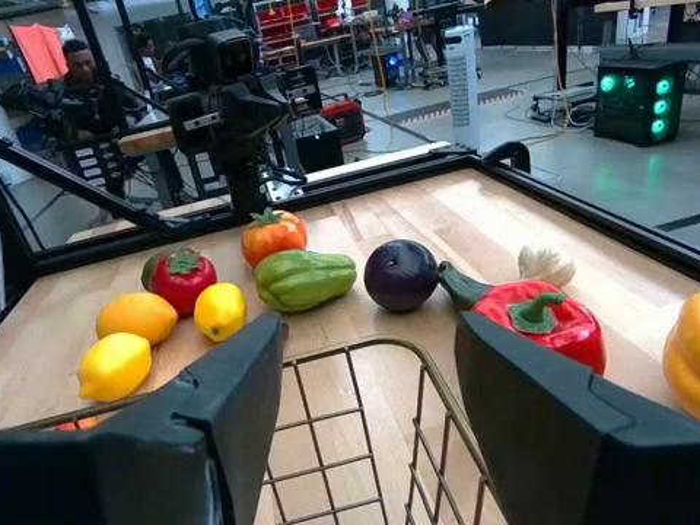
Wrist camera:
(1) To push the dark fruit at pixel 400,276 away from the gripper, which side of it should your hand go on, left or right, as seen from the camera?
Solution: left
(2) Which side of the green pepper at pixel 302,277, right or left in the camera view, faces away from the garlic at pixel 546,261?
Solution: left
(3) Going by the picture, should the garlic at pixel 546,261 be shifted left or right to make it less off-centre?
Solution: left
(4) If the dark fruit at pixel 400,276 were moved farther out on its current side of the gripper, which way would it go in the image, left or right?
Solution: right
